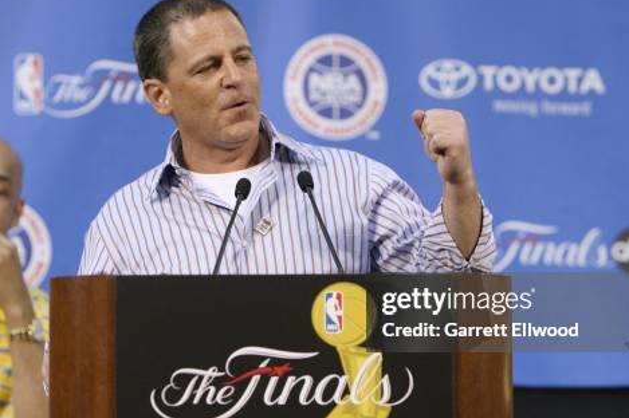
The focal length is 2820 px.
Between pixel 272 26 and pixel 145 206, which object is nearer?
pixel 145 206

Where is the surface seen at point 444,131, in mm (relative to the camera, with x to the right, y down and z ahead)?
(237, -140, 5132)

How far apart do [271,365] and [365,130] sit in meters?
4.51

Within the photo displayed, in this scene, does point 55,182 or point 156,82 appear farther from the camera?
point 55,182

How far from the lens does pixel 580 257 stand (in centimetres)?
909

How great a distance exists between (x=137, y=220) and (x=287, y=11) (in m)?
2.89

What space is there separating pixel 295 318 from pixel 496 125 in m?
4.55

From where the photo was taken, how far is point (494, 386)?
4.78 metres

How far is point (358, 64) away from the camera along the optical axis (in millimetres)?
9191

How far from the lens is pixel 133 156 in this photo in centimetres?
912

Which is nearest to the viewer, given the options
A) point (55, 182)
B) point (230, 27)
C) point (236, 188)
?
point (236, 188)

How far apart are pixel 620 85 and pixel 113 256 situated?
328cm

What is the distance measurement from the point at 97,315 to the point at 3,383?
12.1ft

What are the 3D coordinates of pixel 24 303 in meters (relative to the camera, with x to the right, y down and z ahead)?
(-0.88, 0.29, 8.56)

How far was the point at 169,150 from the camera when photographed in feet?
21.7

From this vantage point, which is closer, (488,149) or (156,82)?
(156,82)

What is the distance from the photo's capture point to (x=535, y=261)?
29.9 ft

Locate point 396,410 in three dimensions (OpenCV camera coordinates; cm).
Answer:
(14, 34, 470)

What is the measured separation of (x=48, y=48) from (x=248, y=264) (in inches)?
122

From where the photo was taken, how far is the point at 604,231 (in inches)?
358

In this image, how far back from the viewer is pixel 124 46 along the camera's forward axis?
915 centimetres

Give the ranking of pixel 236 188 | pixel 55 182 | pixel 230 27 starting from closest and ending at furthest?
pixel 236 188, pixel 230 27, pixel 55 182

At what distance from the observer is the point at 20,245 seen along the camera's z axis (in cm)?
902
